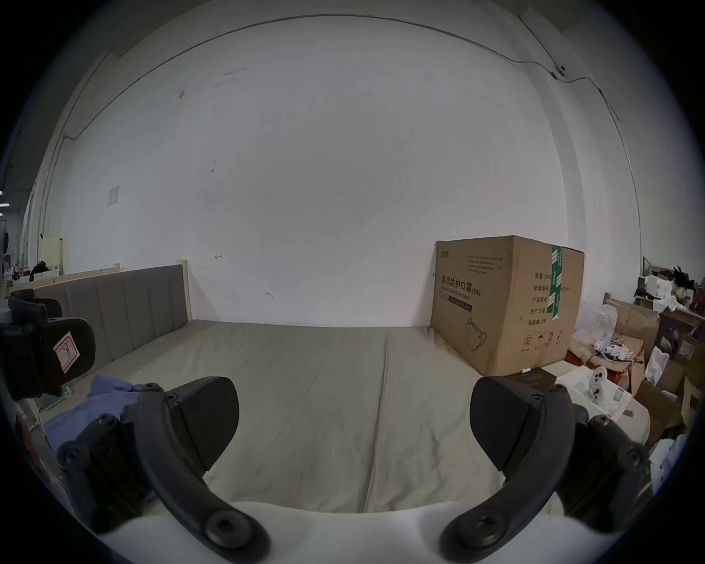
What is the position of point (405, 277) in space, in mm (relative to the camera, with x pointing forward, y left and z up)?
(1140, -294, 28)

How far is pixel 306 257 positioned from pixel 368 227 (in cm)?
36.9

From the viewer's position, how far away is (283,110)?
0.947 meters

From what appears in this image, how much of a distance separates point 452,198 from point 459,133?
479 millimetres

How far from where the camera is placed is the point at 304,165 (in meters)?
1.018

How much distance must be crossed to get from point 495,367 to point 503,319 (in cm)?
17.5

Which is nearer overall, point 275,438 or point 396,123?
point 275,438

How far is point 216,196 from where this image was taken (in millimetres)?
1008

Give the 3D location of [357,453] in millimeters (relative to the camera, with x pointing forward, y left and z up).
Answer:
(342, -11, -358)

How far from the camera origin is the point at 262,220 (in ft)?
3.446

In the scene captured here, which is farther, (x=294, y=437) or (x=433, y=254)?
(x=433, y=254)

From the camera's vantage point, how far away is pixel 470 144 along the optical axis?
1.018m

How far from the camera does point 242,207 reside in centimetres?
103.1

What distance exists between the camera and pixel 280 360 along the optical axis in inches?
28.74

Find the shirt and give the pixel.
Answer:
(102,405)

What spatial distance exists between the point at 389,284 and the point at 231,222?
38.41 inches

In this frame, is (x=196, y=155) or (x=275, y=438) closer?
(x=275, y=438)

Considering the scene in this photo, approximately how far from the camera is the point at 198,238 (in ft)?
3.395
